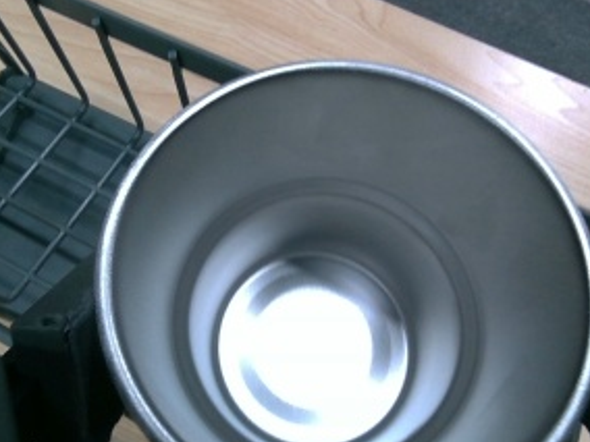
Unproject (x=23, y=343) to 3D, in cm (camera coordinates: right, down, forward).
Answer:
(-3.8, 1.7, 6.3)

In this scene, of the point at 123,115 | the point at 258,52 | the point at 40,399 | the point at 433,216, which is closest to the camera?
the point at 40,399

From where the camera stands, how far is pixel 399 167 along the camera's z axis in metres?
0.089

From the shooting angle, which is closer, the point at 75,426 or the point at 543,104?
the point at 75,426

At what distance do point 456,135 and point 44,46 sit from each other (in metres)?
0.267

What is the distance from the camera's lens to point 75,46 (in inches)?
10.38

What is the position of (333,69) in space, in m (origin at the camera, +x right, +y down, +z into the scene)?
(0.006, -0.026, 0.077)

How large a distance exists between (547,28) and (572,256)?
139.8 centimetres

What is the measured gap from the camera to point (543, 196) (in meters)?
0.070

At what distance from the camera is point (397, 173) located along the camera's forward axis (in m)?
0.090

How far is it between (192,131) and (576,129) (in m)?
0.250

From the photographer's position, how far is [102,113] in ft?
0.647

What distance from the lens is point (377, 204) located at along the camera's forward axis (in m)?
0.098

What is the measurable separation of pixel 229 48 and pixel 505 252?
0.745 ft

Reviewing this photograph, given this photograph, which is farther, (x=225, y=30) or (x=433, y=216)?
(x=225, y=30)

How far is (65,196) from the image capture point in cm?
18.8

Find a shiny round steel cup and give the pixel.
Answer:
(345, 270)

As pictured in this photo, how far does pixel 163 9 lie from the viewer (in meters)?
0.277
